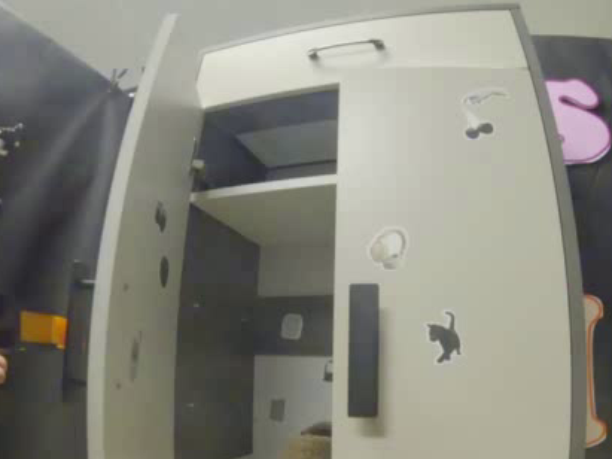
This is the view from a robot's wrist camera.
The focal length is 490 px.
How far off is the spot at pixel [286, 273] from the brown shoe at [306, 456]? Measure in cm.
43.1

For the log: distance between the black handle at [364, 352] and the spot at pixel [195, 75]? Measure in cm.
61.0

Which has the larger distance to the camera, the black handle at [364, 352] or the brown shoe at [306, 456]?
brown shoe

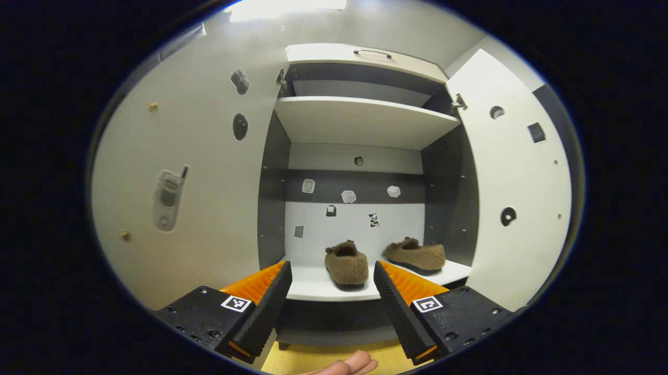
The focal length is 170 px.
How far off is the bottom shelf at [313, 285] from the shoe cabinet at [365, 122]? Measure in cm.
47.4

For the log: distance between the spot at pixel [275, 240] and the spot at pixel [295, 154]? Measure in cm.
32.8

Which has the larger distance to the camera, the bottom shelf at [313, 285] or the spot at pixel [200, 164]?
bottom shelf at [313, 285]

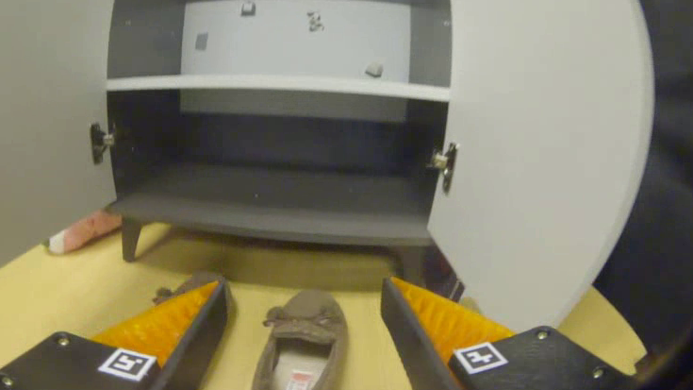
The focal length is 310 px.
How far off is the brown slipper at [298, 357] from the shoe cabinet at [271, 216]? Measure in cm.
20.8

For the log: distance between the spot at pixel [74, 170] and the spot at pixel [436, 288]? Measure in cm.
53.7

Which has the larger distance to the camera, the shoe cabinet at [271, 216] or the brown slipper at [298, 357]?
shoe cabinet

